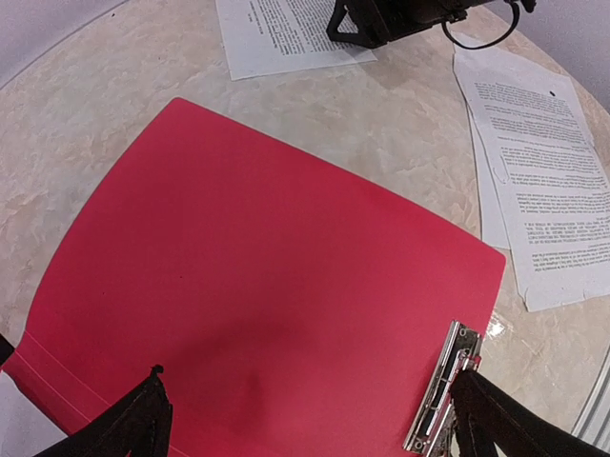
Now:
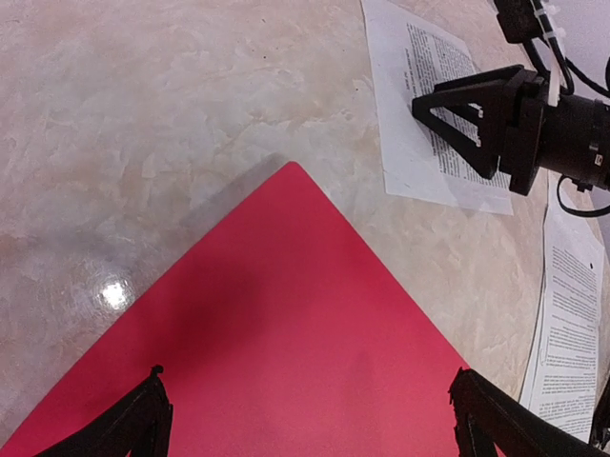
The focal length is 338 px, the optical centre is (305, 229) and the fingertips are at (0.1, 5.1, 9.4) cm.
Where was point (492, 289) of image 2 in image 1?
[390, 125]
